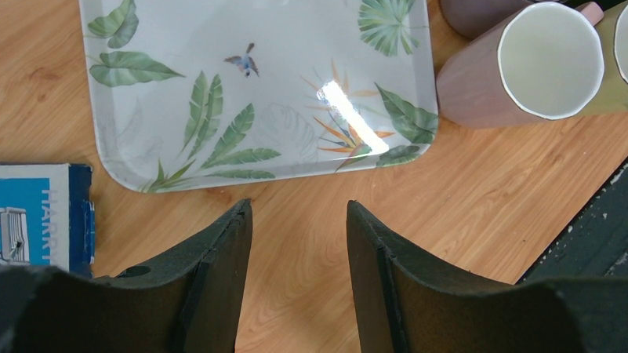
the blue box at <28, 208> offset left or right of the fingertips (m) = left by 0.214
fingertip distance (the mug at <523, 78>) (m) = 0.238
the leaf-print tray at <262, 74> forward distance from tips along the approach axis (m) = 0.184
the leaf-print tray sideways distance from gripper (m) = left by 0.036
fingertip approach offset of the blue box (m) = 0.060
